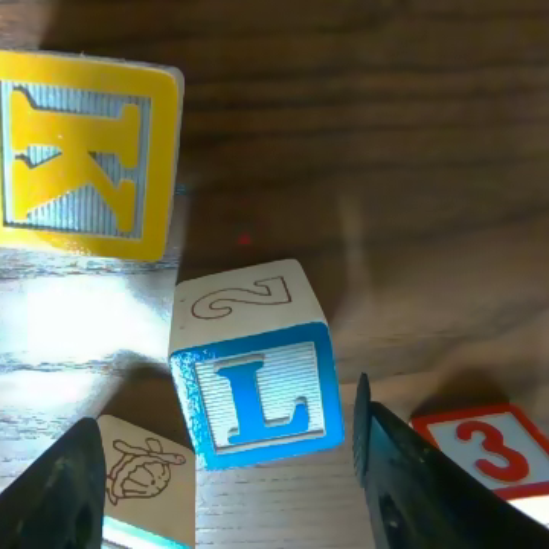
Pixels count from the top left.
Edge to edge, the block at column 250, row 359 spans 1.1 in.
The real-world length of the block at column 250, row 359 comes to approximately 1.6 in.
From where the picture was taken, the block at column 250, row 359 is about 3.6 in away.
